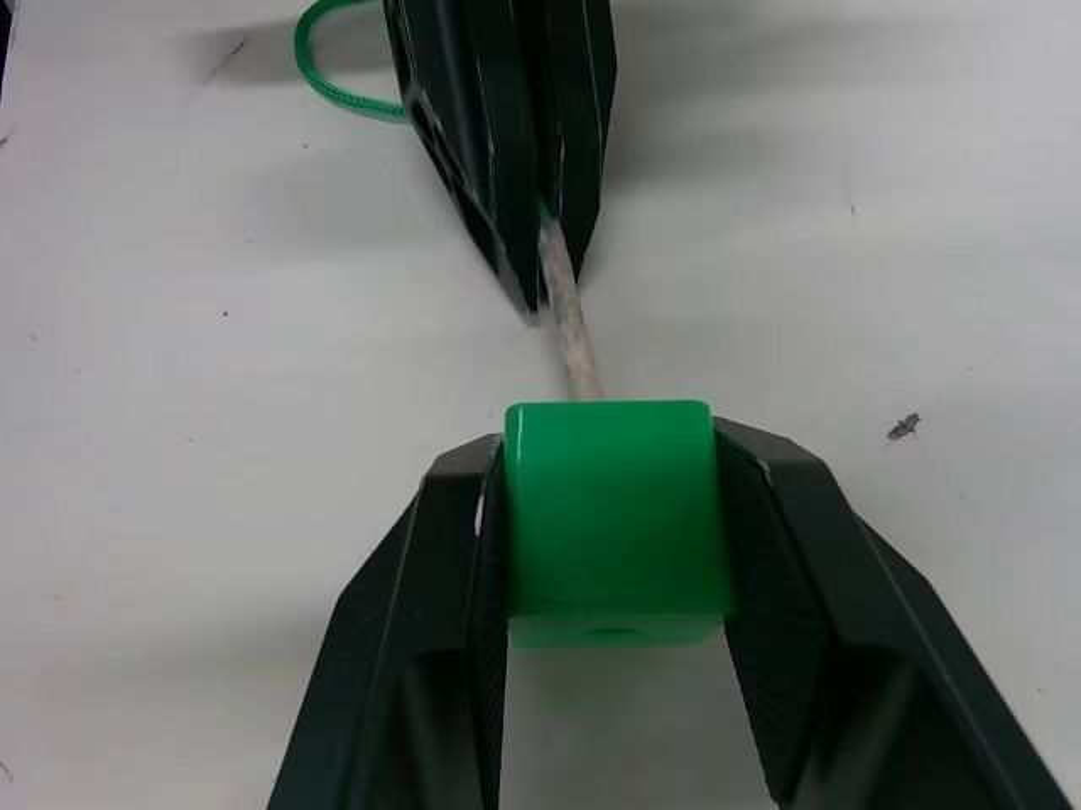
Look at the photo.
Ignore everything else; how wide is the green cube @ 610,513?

2.5 centimeters.

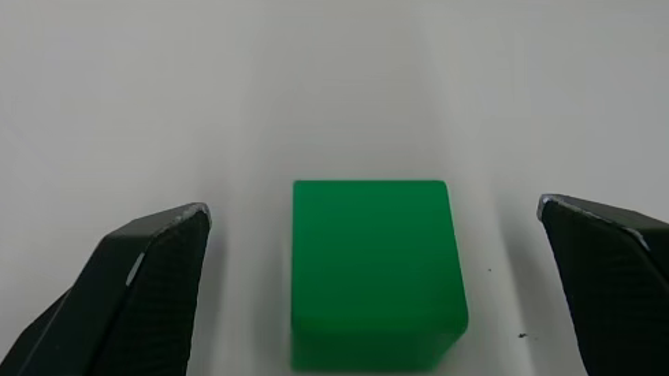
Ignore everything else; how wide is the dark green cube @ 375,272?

2.7 centimeters.

